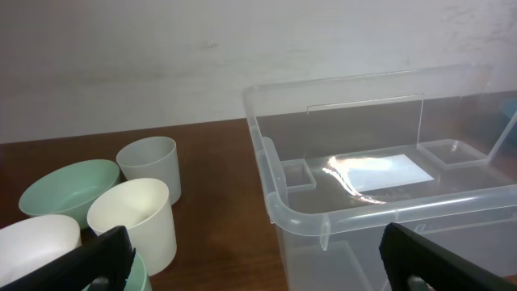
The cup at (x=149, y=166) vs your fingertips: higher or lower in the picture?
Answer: higher
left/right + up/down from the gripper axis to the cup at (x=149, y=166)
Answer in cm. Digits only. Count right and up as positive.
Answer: -13.5, -9.2
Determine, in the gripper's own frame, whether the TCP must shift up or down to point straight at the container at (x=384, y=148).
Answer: down
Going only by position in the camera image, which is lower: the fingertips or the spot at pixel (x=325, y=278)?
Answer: the spot at pixel (x=325, y=278)
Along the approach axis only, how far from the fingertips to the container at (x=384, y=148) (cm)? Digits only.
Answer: 33.5
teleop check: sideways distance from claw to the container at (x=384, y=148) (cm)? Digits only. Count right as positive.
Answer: 21.7
